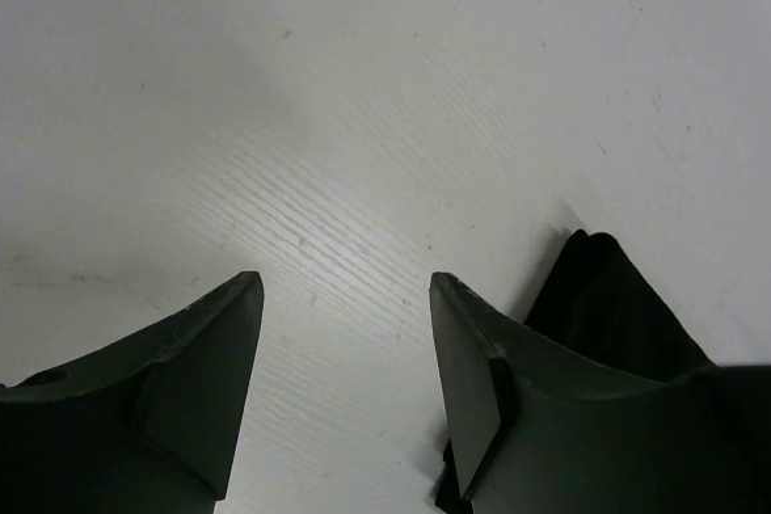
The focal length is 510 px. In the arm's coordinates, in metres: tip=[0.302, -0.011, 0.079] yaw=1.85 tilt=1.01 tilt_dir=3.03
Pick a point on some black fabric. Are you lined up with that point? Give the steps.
Black fabric: pixel (595, 306)
Going straight down, the gripper lands at: (261, 270)
Offset right in the image: about 0.205 m
Offset up in the image: about -0.029 m
Image right, in the arm's axes = (cos(yaw), sin(yaw)) = (cos(1.85), sin(1.85)) = (-0.276, 0.961)
Image up, in the arm's axes = (-sin(yaw), cos(yaw)) = (-0.961, -0.276)
Move = offset right * image right + offset up * image up = 0.205 * (-0.276, 0.961) + (-0.029) * (-0.961, -0.276) = (-0.029, 0.205) m
Target = tip + move = (0.302, -0.011) + (-0.029, 0.205) = (0.273, 0.194) m
Distance to move = sqrt((-0.029)^2 + 0.205^2) = 0.207 m
Lined up (within 0.02 m)? 0.207 >= 0.02, so no
